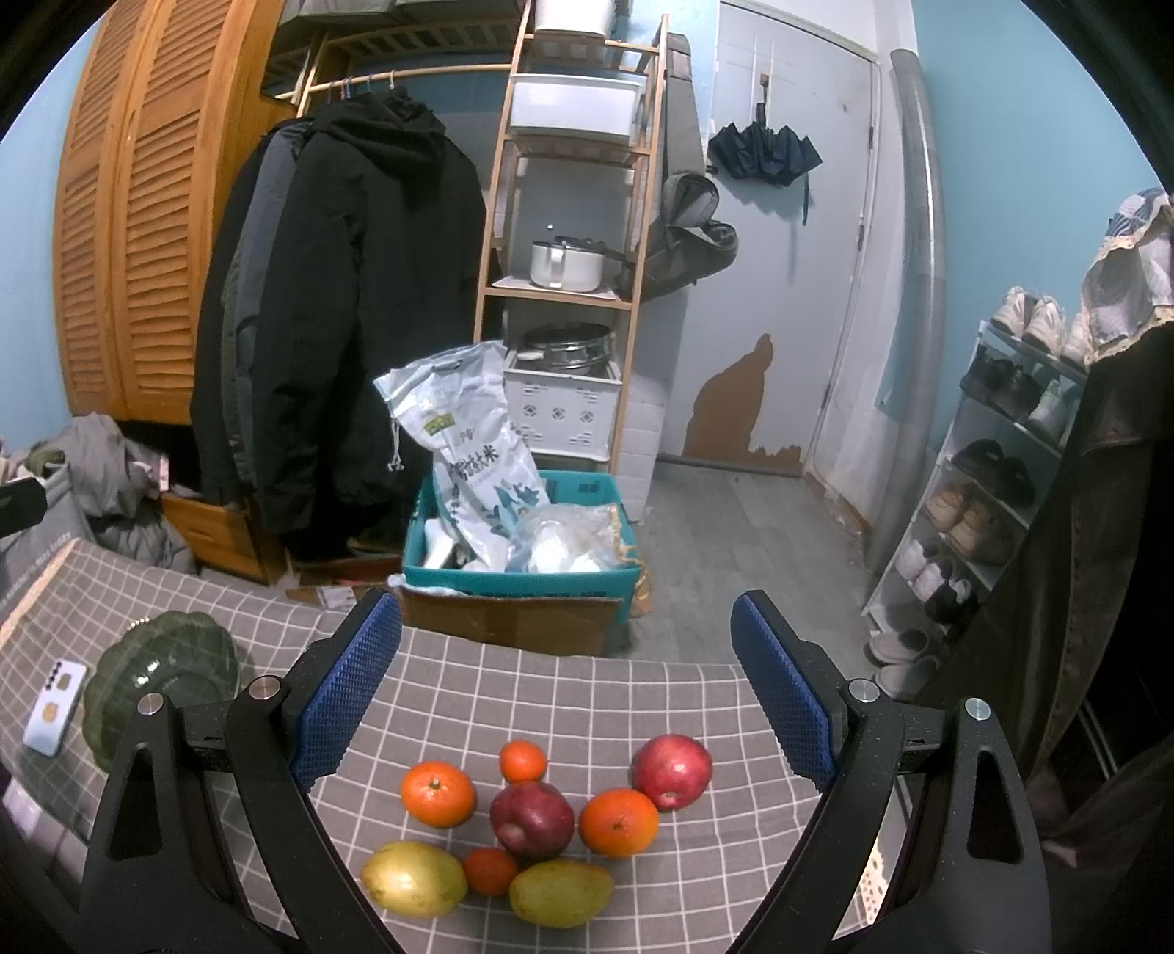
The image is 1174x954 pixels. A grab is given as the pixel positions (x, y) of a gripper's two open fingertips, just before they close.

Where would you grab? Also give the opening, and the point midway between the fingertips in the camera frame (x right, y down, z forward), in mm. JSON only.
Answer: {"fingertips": [[624, 766], [715, 788]], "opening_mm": 88, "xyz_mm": [90, 267, 326]}

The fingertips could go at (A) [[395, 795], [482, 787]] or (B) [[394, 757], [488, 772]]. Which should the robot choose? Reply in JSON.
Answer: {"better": "A", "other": "slips"}

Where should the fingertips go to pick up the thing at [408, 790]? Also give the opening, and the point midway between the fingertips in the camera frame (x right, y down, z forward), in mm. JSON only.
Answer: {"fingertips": [[394, 812], [484, 782]], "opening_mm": 86, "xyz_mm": [-109, 275, 303]}

